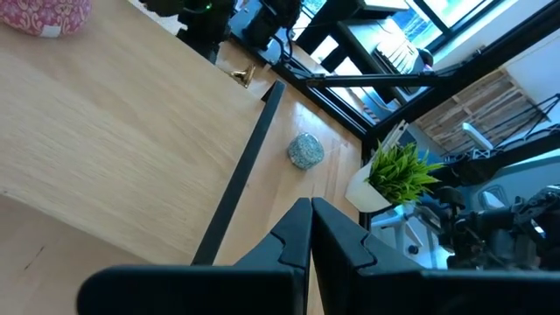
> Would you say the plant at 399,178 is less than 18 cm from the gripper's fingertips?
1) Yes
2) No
2) No
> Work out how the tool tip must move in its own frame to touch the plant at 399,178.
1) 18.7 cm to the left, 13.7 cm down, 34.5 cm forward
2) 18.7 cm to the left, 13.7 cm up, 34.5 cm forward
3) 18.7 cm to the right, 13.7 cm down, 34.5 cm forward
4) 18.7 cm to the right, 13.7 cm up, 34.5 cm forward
3) 18.7 cm to the right, 13.7 cm down, 34.5 cm forward
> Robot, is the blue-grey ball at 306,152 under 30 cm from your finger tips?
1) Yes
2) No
2) No
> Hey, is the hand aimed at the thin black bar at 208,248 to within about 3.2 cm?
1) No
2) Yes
1) No
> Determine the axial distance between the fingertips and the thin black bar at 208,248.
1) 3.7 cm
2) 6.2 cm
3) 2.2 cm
1) 3.7 cm
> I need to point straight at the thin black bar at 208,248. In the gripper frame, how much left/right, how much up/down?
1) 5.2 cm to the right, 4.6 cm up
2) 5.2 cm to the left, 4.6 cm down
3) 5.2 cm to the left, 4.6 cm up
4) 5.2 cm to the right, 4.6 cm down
2) 5.2 cm to the left, 4.6 cm down
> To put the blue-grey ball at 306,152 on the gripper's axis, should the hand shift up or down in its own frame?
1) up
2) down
2) down
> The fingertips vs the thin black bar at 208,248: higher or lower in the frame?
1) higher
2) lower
1) higher
